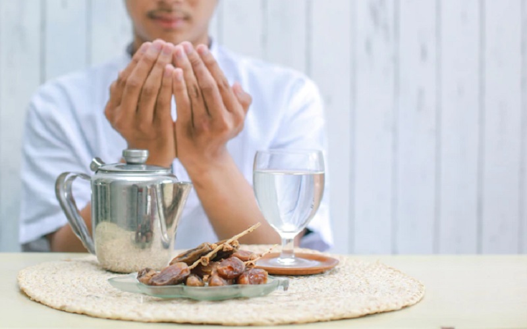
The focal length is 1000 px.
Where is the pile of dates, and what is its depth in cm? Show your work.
Location: (209, 266)
Edges: (137, 276), (267, 251)
Apparent span = √((267 - 137)² + (276 - 251)²) = 132 px
True span ≈ 12.0 cm
Depth = focal length × true span / apparent span = 1000 × 12.0 / 132 = 90.9 cm
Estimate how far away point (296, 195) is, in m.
1.03
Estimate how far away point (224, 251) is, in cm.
93.3
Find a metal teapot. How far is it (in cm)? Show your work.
Location: (128, 211)
Edges: (63, 173), (172, 244)
Apparent span = √((172 - 63)² + (244 - 173)²) = 130 px
True span ≈ 13.6 cm
Depth = focal length × true span / apparent span = 1000 × 13.6 / 130 = 104.6 cm
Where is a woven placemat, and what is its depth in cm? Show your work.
Location: (268, 309)
Edges: (21, 286), (419, 296)
Apparent span = √((419 - 21)² + (296 - 286)²) = 398 px
True span ≈ 36.1 cm
Depth = focal length × true span / apparent span = 1000 × 36.1 / 398 = 90.7 cm
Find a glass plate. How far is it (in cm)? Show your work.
Location: (199, 291)
Edges: (108, 281), (284, 290)
Apparent span = √((284 - 108)² + (290 - 281)²) = 176 px
True span ≈ 15.6 cm
Depth = focal length × true span / apparent span = 1000 × 15.6 / 176 = 88.6 cm
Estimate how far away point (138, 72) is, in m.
1.39
